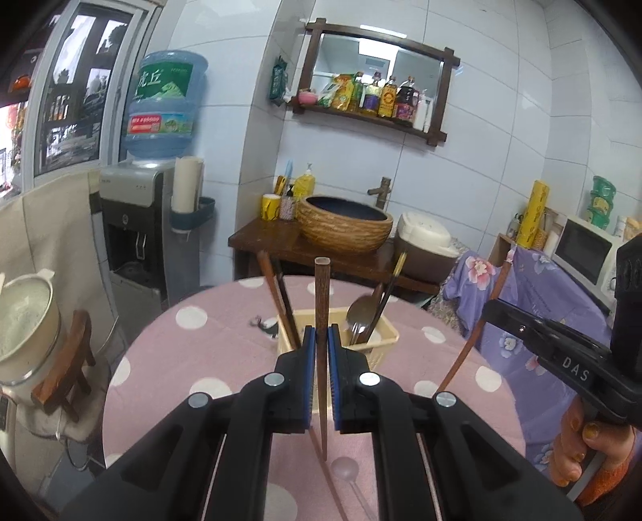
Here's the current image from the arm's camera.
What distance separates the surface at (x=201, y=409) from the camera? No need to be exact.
2 inches

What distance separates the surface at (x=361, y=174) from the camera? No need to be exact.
44 inches

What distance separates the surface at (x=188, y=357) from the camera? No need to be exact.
14 inches

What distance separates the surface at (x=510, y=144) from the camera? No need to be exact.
35 inches

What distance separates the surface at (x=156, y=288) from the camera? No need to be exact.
29 inches

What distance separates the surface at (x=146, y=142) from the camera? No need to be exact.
22 inches

